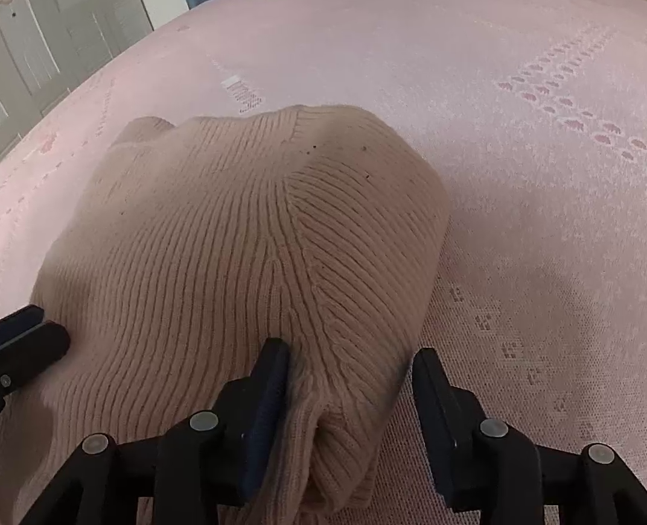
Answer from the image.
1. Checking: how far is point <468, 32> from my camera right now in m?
0.373
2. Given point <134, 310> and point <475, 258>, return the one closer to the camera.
point <134, 310>
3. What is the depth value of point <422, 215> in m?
0.138
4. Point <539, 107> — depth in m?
0.238
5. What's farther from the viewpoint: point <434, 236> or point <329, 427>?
point <434, 236>
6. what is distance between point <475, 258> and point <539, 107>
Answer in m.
0.169
